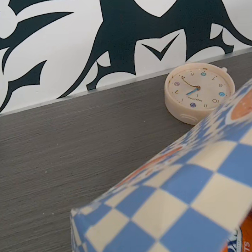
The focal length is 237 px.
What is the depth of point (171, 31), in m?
0.510
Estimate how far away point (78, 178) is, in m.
0.397
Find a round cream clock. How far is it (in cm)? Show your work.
Pixel: (200, 91)
Edges: (167, 110), (223, 68)
Apparent size = √((223 − 167)² + (110 − 68)²) = 70 px
True size ≈ 13.4 cm
Distance = focal length × true size / apparent size = 237 × 13.4 / 70 = 45.4 cm
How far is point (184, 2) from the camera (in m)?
0.476
